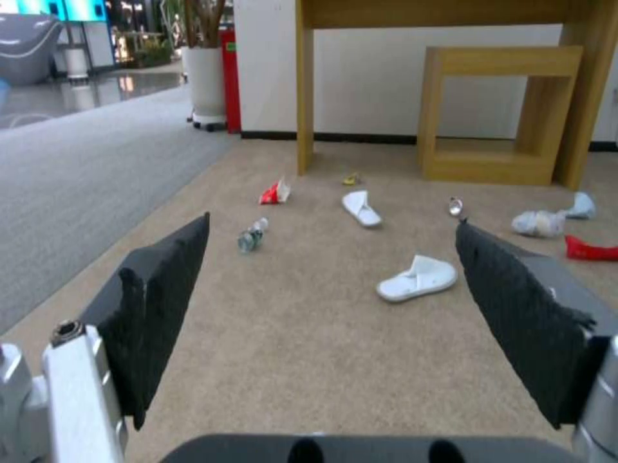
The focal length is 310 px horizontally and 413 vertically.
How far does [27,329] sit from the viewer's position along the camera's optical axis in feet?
2.642

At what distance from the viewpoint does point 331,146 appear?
2.091 m

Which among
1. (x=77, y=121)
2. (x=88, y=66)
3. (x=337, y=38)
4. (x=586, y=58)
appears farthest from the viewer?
(x=88, y=66)

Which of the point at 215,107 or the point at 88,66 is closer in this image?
the point at 215,107

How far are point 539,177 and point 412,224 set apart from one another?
762 millimetres

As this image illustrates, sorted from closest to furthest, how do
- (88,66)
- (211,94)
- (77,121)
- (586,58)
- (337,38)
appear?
(586,58), (337,38), (211,94), (77,121), (88,66)

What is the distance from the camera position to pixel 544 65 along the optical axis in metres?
1.333

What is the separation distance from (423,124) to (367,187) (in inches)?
18.02

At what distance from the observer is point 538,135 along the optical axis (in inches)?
61.01

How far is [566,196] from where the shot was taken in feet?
4.535

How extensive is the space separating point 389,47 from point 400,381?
1.754 metres

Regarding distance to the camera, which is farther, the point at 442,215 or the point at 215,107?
the point at 215,107

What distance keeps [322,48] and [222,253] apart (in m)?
1.413

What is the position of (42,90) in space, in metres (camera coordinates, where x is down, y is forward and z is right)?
(-1.721, 4.921, -4.183)

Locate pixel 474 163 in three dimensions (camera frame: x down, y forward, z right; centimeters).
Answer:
(-26.1, 149.6, 81.1)

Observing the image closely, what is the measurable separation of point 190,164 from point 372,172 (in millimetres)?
1062

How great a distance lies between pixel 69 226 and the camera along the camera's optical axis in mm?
1272

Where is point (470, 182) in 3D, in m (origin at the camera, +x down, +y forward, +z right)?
(-0.194, 1.523, 0.806)

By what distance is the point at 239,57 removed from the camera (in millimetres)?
2120

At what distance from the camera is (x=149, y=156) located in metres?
2.005

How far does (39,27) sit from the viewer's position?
5165 mm

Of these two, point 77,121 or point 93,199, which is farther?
point 77,121

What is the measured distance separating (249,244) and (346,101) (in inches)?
52.31
